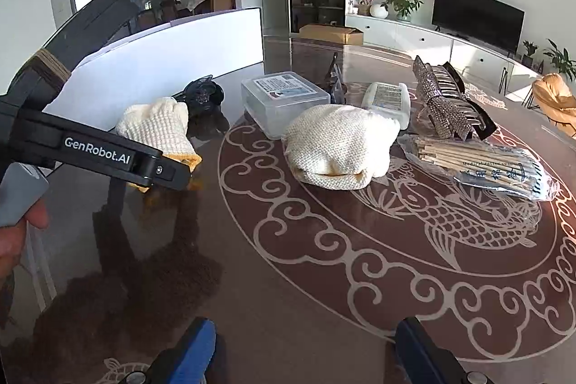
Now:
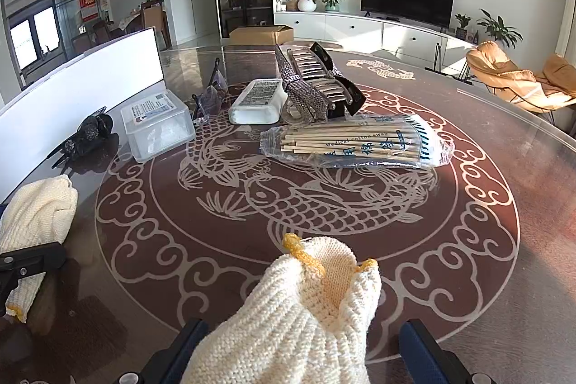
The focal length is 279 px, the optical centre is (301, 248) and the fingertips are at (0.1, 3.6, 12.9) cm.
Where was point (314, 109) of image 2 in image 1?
[454, 127]
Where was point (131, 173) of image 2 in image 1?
[259, 147]
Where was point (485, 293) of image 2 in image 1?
out of view
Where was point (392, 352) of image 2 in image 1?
[523, 353]
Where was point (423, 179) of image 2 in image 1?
[533, 210]
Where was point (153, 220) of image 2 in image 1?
[302, 201]
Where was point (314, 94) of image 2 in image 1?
[456, 113]
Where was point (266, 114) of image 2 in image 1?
[401, 120]
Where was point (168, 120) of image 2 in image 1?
[309, 103]
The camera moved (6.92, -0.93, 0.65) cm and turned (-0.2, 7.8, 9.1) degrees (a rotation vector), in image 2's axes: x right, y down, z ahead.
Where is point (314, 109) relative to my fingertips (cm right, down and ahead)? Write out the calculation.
Match in image 1: (454, 127)
Lens distortion: too large to triangulate
Depth ≈ 18.7 cm
Right of the camera ≈ 0.9 cm
Down from the camera ≈ -10.3 cm
Offset = (right, down, depth) − fingertips = (0.9, -10.3, 18.7) − (0.1, 3.6, 12.9) = (0.8, -13.9, 5.8) cm
Between the fingers? no
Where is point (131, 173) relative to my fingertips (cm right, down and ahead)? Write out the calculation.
Match in image 1: (259, 147)
Lens distortion: too large to triangulate
Depth ≈ 19.6 cm
Right of the camera ≈ -14.3 cm
Down from the camera ≈ -6.3 cm
Offset = (right, down, depth) − fingertips = (-14.3, -6.3, 19.6) − (0.1, 3.6, 12.9) = (-14.4, -9.9, 6.7) cm
Between the fingers? no
